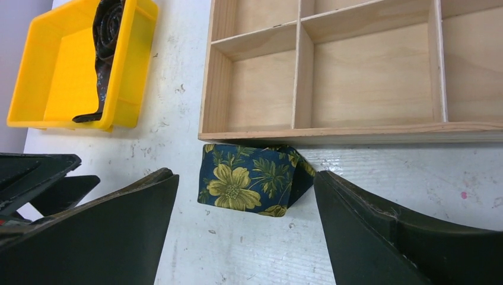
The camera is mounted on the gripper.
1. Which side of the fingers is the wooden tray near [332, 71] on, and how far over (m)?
right by 0.090 m
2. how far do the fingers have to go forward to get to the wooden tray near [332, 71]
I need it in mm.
approx. 147 mm
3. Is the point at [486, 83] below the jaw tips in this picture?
no
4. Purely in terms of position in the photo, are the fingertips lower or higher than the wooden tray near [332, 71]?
lower
